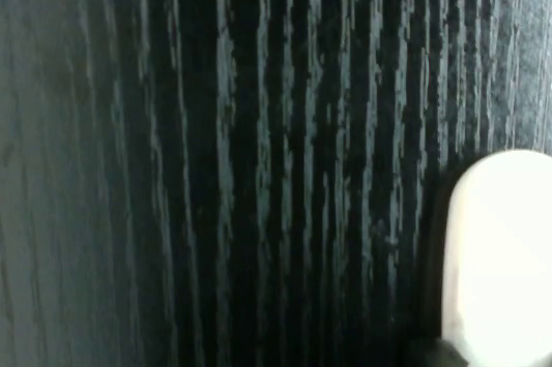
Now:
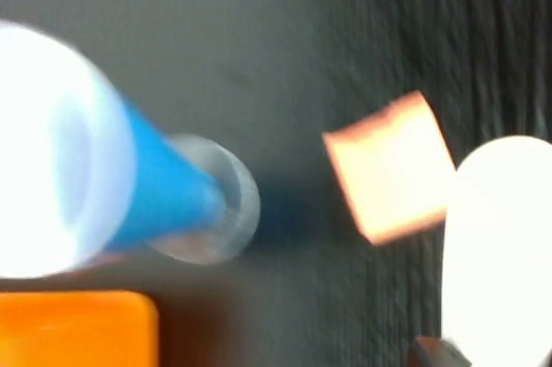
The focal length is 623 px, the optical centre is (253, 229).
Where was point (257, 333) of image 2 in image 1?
out of view
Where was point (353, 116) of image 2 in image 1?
out of view
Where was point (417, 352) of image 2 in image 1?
on the gripper
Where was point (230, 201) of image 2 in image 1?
out of view
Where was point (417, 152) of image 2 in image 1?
out of view
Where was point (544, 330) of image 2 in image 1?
moved
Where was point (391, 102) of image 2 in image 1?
out of view
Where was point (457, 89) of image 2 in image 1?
out of view
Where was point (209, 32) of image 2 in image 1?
out of view
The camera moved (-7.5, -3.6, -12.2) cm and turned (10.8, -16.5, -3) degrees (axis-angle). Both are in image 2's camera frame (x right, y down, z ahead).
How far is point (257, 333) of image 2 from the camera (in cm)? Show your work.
Same point in image 1: out of view, so can't triangulate
Estimated depth: about 26.4 cm
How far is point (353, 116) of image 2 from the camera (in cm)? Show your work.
Same point in image 1: out of view, so can't triangulate
Estimated depth: about 25.2 cm
